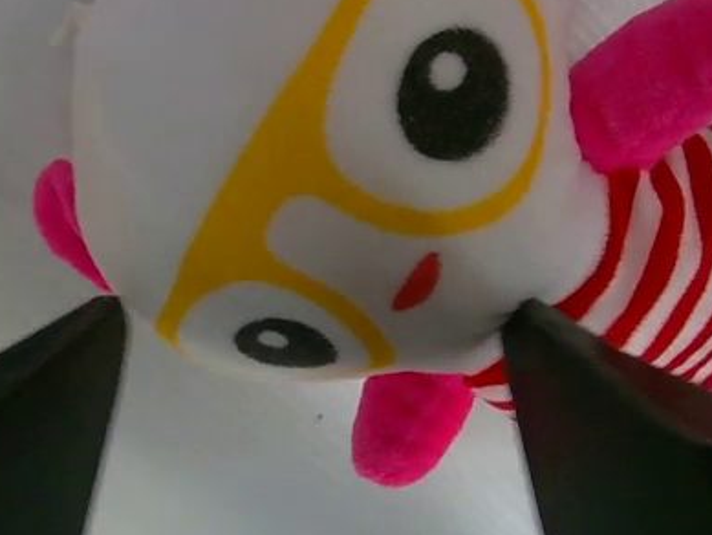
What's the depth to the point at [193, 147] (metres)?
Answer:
0.107 m
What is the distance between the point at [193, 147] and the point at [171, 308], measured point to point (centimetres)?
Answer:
3.0 cm
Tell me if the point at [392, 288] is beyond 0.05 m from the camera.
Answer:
yes
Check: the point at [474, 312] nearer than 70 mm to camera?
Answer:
no
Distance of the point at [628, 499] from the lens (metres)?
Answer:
0.094 m
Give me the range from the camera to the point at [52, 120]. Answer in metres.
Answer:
0.186 m
